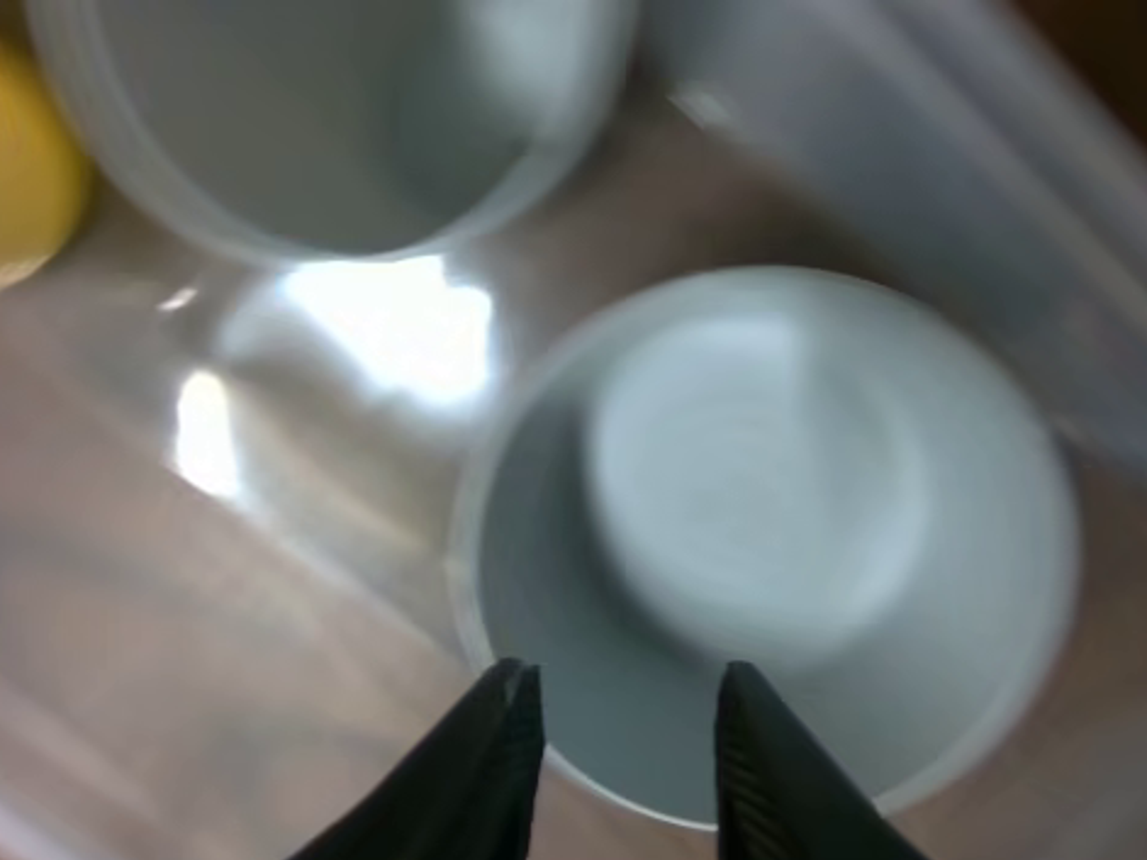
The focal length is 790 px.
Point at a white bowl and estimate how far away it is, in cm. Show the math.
Pixel: (320, 130)
Edge pixels: (81, 130), (597, 130)
Size in pixels = 597 - 81 = 516 px
Real size: about 12.8 cm
Depth = focal length * real size / size in pixels = 790 * 12.8 / 516 = 19.6 cm
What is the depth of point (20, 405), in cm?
21.2
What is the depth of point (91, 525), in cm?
21.9
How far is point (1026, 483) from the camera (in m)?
0.186
